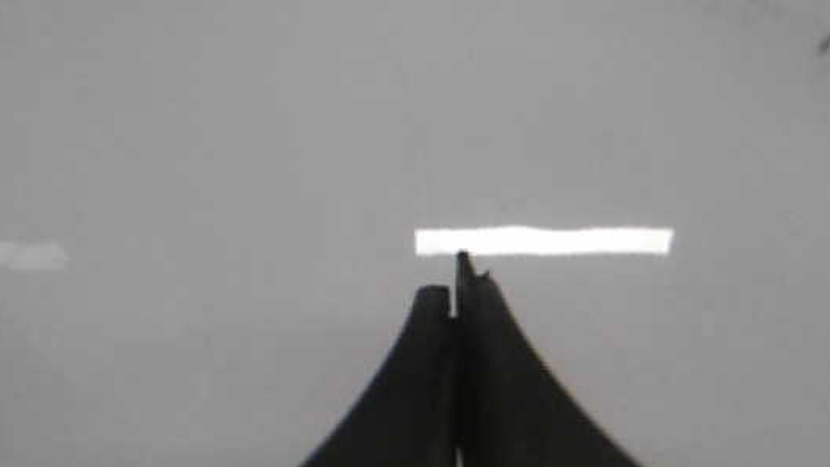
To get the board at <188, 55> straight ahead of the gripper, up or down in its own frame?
down
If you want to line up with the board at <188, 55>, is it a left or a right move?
left
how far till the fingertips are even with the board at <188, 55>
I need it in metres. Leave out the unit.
0.254
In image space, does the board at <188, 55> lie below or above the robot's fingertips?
above
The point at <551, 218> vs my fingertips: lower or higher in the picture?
higher
